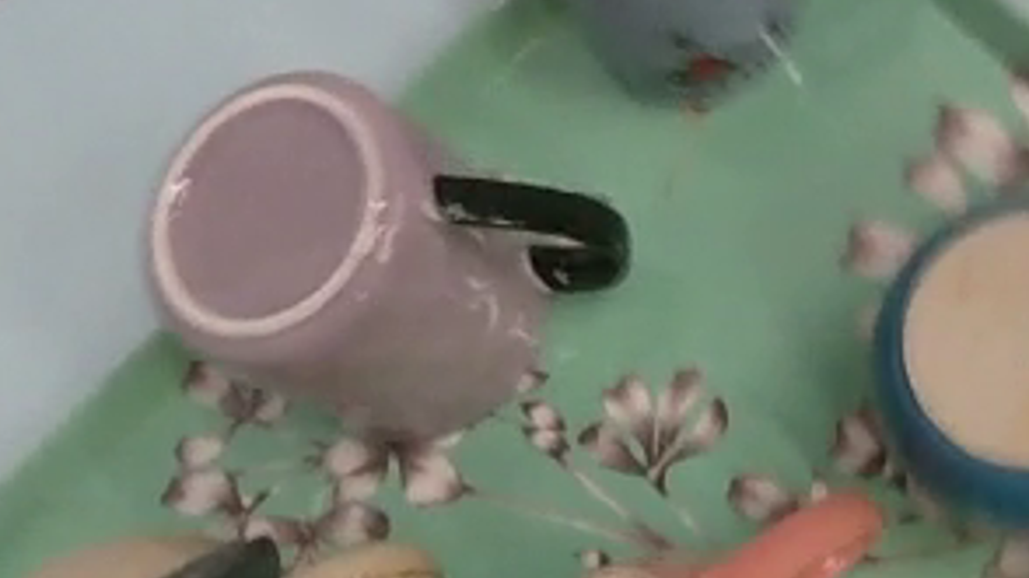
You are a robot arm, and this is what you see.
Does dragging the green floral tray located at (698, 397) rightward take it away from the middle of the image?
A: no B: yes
B
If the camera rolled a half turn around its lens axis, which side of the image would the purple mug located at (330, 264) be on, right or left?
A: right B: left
A
